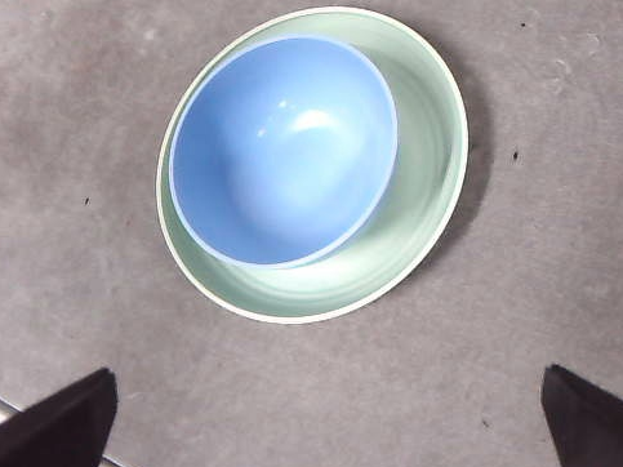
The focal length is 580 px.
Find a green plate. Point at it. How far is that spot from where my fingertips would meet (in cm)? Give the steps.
Where the fingertips would meet: at (333, 385), depth ≈ 12.3 cm
Green plate: at (316, 292), depth ≈ 34.7 cm
Ahead = object depth − fingertip depth = 34.7 − 12.3 = 22.4 cm
Right of the fingertips ≈ -0.8 cm
Down from the fingertips ≈ -0.2 cm
Straight-line distance = √(ahead² + right² + down²) = √(22.4² + (-0.8)² + (-0.2)²) = 22.4 cm
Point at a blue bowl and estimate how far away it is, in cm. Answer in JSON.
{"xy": [283, 150], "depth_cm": 38.1}
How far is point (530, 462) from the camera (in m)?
0.294
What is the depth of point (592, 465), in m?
0.102
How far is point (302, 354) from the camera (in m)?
0.348
